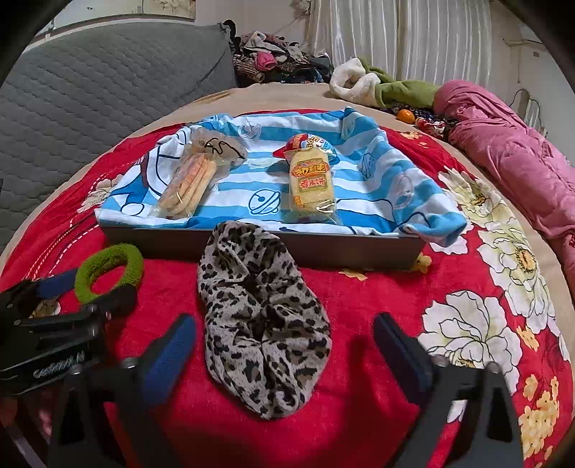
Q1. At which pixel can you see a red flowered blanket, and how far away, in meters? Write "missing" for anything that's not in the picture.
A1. (467, 323), 0.122 metres

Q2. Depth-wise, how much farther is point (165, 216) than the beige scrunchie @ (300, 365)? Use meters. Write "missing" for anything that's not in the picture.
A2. missing

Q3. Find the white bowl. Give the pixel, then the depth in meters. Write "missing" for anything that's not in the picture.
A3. missing

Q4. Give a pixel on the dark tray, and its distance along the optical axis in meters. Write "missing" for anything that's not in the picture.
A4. (322, 248), 0.157 metres

